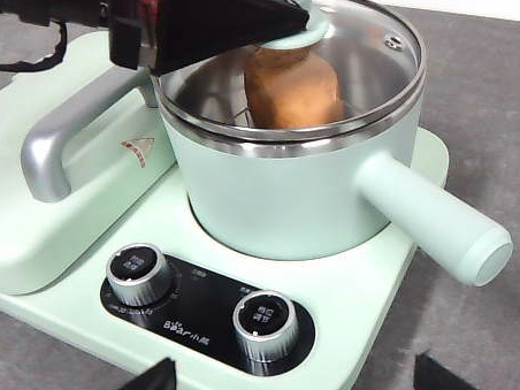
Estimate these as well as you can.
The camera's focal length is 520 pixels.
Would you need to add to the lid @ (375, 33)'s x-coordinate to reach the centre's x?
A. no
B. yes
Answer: A
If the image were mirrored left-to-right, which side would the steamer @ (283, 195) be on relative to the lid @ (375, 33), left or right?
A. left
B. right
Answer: B
